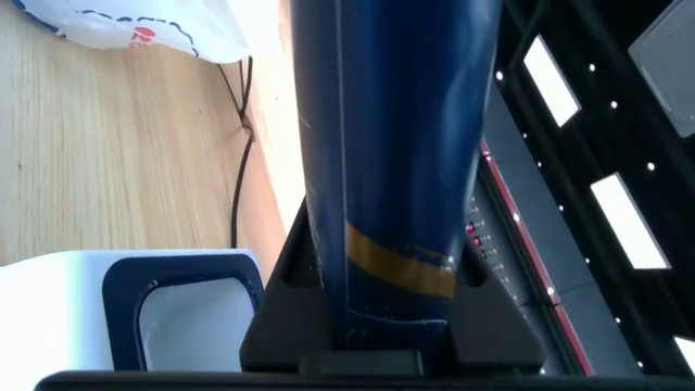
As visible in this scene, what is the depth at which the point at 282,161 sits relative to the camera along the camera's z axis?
50.7cm
